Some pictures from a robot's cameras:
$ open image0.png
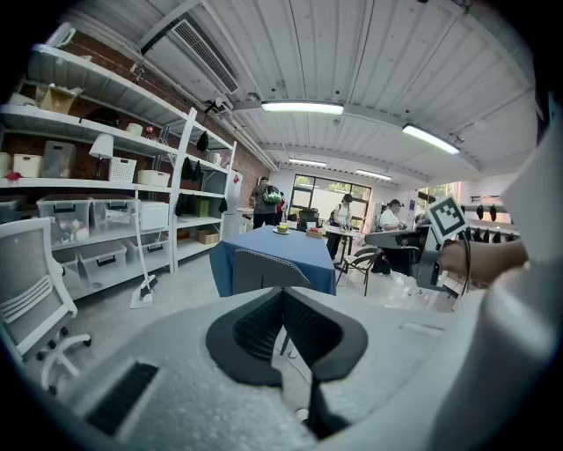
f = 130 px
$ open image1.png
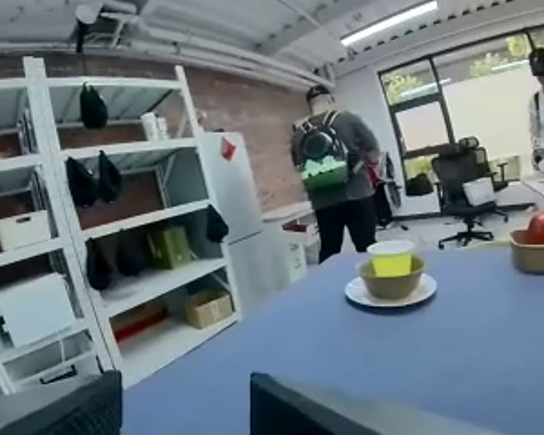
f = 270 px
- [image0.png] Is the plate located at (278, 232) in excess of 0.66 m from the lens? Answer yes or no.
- Yes
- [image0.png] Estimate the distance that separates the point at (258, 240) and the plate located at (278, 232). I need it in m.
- 0.34 m
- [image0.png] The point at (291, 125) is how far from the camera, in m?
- 2.69 m
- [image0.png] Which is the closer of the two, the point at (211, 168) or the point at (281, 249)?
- The point at (281, 249)
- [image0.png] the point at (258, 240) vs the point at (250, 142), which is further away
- The point at (250, 142)
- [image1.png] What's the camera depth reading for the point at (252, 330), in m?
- 0.45 m
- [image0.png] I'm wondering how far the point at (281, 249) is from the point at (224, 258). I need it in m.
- 0.32 m
